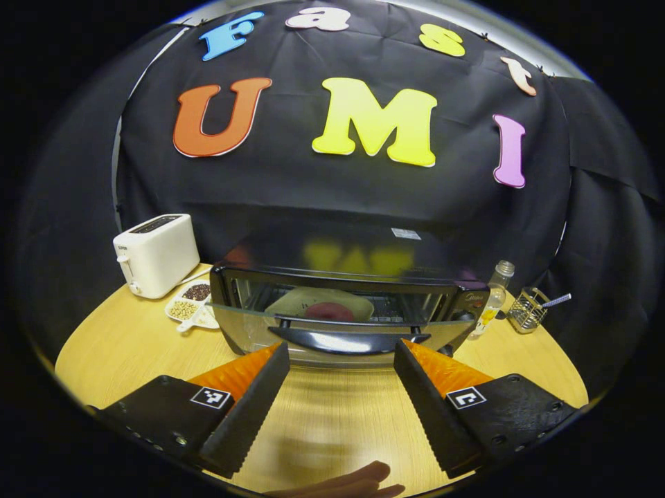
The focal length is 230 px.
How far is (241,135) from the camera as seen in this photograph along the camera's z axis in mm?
484

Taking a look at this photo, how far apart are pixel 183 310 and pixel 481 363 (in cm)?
56.8

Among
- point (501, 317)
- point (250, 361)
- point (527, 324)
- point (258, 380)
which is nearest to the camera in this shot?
point (258, 380)

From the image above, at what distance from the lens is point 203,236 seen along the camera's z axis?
583mm

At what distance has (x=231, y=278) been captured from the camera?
8.37 inches

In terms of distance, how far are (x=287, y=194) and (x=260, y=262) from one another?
14.51 inches

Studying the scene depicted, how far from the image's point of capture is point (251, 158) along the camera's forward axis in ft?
1.672

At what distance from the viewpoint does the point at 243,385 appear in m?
0.083

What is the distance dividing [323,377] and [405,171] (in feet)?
1.803

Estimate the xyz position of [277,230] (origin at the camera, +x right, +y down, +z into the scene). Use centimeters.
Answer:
(-8.5, -3.2, 33.5)

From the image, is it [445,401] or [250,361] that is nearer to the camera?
[445,401]

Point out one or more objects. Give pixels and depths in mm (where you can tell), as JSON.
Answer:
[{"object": "electric oven", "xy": [348, 281], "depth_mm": 204}, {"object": "food", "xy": [329, 310]}, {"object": "wire holder", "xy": [526, 310]}, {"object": "door handle", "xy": [342, 340]}, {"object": "bottle", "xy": [494, 291], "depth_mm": 295}, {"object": "white toaster", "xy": [156, 255], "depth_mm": 358}]

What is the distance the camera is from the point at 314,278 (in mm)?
205

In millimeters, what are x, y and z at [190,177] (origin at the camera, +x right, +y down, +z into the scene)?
(-416, -238, 519)

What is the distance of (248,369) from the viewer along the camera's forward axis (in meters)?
0.101

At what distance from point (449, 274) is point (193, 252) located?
0.586m

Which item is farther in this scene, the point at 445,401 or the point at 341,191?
the point at 341,191

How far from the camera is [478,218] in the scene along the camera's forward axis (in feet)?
1.831
